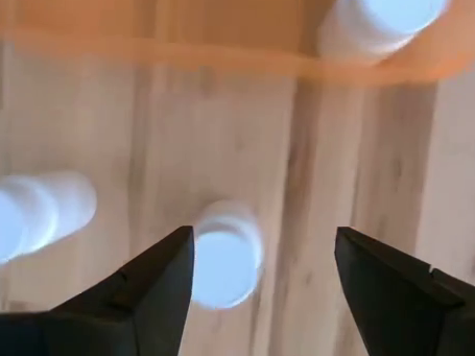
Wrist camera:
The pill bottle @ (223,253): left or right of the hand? left
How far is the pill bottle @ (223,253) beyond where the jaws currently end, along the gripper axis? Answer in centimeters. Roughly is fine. approximately 3 cm
